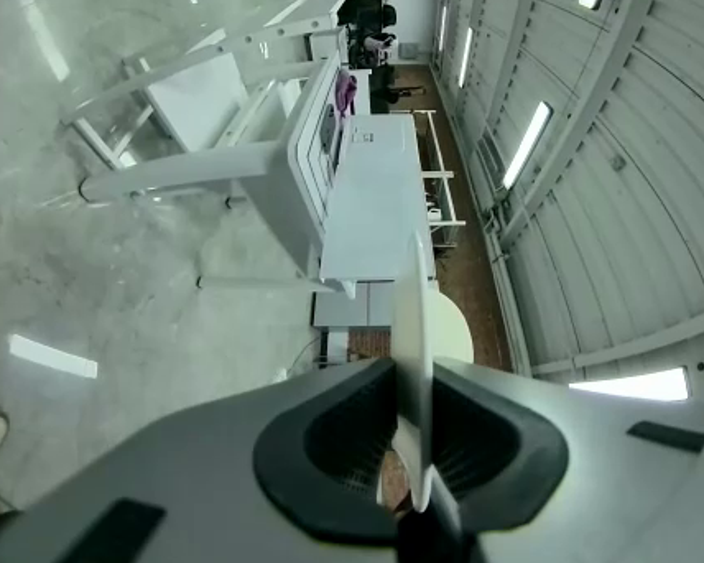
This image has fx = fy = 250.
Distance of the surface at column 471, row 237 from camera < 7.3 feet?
No.
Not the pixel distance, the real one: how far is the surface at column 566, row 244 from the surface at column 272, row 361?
10.1 feet.
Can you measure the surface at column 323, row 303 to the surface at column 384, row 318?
2.3 feet.
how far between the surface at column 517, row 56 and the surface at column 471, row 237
9.6 feet.
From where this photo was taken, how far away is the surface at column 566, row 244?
6.8 feet.
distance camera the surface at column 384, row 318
9.0 feet.
